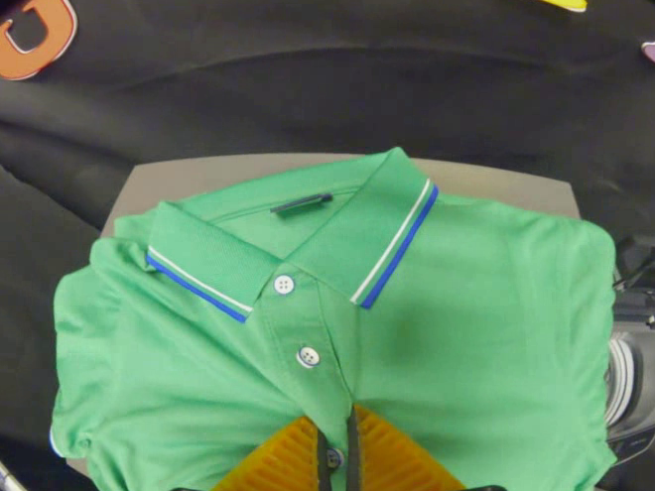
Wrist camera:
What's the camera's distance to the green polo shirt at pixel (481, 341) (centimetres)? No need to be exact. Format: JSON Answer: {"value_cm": 14}
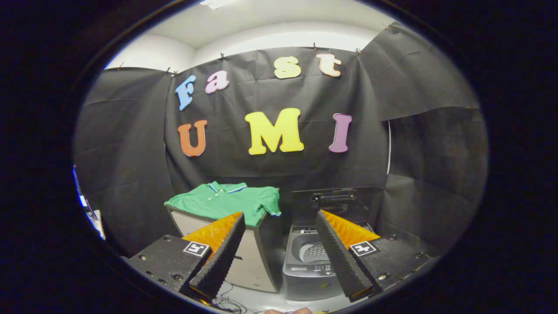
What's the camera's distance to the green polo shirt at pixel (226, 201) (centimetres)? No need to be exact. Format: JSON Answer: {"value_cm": 43}
